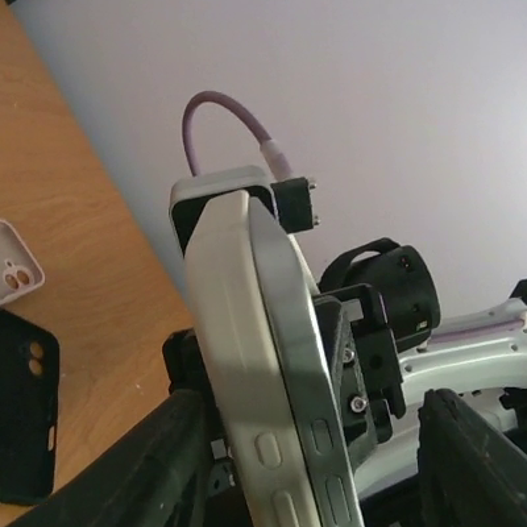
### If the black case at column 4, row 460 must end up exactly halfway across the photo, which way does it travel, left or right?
right

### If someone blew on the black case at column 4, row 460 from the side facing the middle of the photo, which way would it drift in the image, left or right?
left

